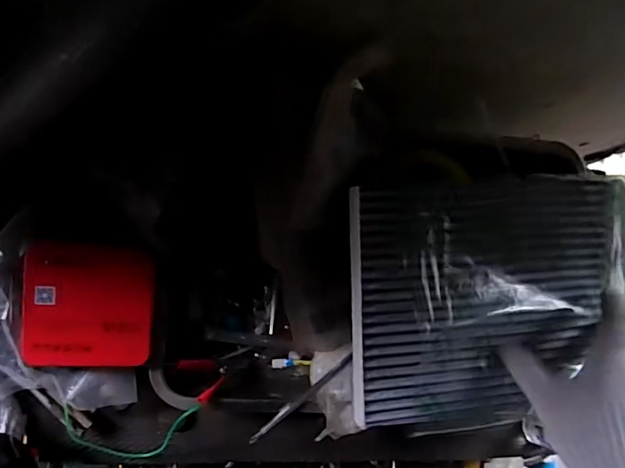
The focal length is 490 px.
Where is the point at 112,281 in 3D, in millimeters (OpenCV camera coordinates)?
(-178, 44, 421)

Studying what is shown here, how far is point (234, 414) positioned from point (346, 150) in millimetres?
286

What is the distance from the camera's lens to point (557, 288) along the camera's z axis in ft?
1.433

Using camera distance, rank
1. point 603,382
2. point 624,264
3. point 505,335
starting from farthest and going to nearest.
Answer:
point 624,264 → point 505,335 → point 603,382

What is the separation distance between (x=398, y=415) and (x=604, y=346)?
6.48 inches

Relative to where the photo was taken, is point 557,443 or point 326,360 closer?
point 557,443

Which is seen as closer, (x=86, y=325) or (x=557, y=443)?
(x=557, y=443)

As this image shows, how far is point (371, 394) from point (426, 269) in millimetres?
109

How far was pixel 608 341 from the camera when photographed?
0.377 m

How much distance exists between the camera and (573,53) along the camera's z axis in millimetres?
478

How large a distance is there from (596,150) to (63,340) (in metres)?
0.844

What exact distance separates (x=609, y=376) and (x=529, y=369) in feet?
0.173

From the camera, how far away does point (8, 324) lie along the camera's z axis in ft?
1.326

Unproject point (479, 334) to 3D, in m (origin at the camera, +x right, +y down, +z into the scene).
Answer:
(0.136, 0.084, 0.397)

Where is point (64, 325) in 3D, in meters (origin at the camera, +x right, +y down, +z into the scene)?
(-0.214, 0.079, 0.400)

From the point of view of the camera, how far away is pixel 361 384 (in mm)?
379

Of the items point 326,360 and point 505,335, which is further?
point 326,360

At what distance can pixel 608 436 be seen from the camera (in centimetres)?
32.9

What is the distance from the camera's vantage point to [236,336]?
47.8 cm

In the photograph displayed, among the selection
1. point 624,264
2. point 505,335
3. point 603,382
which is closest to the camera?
point 603,382

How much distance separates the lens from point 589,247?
43.2 cm

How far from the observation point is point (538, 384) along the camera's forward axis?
0.373 metres

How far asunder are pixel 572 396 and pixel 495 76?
11.52 inches
